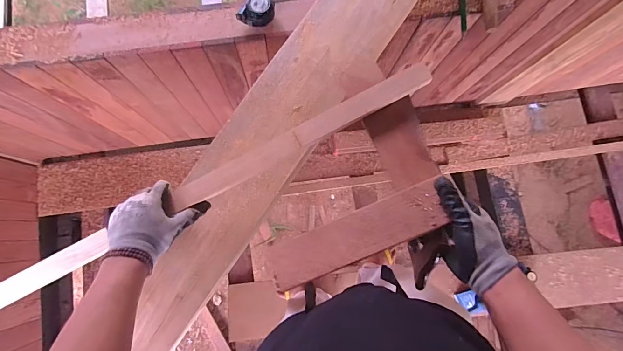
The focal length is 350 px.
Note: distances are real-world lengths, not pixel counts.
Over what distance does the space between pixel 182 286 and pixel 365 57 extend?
0.487 meters

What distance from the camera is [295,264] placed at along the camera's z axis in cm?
49.0

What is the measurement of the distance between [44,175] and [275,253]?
115.2cm

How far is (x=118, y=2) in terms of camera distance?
2.280 m

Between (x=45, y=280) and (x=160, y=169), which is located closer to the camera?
(x=45, y=280)

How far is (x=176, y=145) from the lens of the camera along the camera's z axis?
139.0 cm

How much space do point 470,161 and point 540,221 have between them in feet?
3.608

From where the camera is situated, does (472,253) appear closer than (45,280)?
Yes

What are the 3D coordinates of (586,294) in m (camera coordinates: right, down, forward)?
(0.949, 0.412, 1.245)

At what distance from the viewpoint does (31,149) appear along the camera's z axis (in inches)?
44.89

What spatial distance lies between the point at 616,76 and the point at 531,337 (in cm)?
134.5

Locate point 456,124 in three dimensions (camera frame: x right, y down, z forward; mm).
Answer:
(515, -181, 1267)

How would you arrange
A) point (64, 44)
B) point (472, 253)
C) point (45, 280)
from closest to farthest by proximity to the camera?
point (472, 253) → point (45, 280) → point (64, 44)

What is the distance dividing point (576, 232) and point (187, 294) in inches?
91.05

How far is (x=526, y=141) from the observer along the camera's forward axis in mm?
1313

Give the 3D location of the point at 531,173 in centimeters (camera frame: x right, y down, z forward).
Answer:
(132.6, -1.4, 216.8)

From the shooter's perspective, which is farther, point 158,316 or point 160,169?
point 160,169

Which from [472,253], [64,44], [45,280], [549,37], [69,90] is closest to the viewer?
[472,253]

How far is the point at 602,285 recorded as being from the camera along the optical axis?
1252 mm

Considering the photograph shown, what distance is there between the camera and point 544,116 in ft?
6.993

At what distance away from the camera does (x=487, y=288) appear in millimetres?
430

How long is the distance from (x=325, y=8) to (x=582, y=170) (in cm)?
208.7

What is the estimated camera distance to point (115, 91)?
0.842 meters
